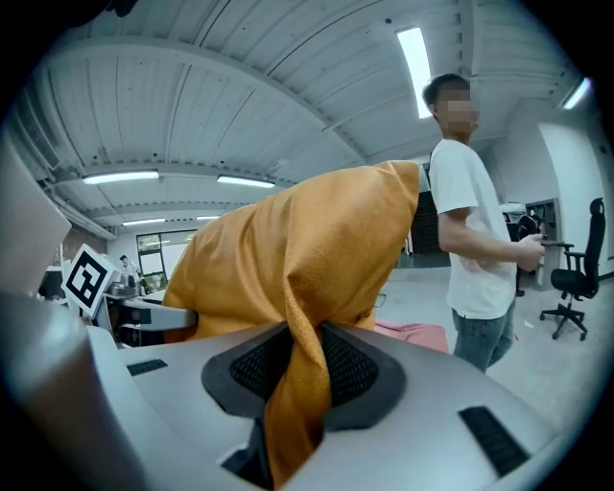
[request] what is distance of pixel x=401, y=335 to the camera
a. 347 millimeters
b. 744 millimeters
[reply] a.
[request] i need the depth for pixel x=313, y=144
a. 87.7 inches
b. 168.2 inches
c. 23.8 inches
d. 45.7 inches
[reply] a.
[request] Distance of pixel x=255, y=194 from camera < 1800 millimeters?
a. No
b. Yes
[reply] a.
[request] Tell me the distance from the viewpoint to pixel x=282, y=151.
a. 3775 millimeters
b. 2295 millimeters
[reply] b.
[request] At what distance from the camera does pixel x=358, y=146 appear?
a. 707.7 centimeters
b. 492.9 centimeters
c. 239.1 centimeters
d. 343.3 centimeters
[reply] c.
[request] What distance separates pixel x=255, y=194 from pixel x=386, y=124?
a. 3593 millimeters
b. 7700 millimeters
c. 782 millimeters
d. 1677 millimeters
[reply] a.
